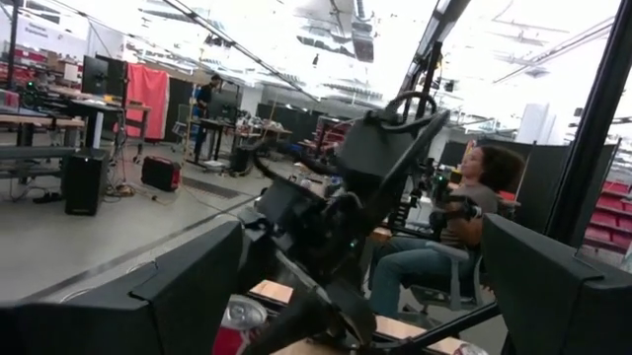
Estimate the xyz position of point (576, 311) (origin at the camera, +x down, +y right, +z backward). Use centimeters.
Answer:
(2.8, 5.5, -6.7)

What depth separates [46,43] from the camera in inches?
178.47

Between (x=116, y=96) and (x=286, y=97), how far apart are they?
8.604 ft

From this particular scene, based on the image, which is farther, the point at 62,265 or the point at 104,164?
the point at 104,164

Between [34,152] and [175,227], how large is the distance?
1.465 meters

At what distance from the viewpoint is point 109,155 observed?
322.8cm

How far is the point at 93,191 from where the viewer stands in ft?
9.820

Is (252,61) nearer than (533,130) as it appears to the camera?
No

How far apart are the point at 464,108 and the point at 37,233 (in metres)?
5.332

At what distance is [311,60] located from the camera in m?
5.364

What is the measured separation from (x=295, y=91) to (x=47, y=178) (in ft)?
11.854

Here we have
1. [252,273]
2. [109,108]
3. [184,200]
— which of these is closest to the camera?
[252,273]

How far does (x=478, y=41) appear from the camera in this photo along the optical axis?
175.56 inches

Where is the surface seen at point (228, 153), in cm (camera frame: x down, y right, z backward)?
(-47.2, -157.1, -562.7)

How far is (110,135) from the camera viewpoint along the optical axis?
12.935ft

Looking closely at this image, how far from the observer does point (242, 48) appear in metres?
5.337

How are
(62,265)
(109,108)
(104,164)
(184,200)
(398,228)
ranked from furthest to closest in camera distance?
(184,200) > (109,108) > (104,164) > (62,265) > (398,228)

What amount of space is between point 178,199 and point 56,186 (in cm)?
119.8

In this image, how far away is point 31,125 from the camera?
3.164 meters

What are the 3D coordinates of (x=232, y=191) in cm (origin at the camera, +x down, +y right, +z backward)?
(17.2, -125.7, -471.4)

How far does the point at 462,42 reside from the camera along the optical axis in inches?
178.40

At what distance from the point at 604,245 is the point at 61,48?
27.581ft

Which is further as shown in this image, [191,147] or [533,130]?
[191,147]
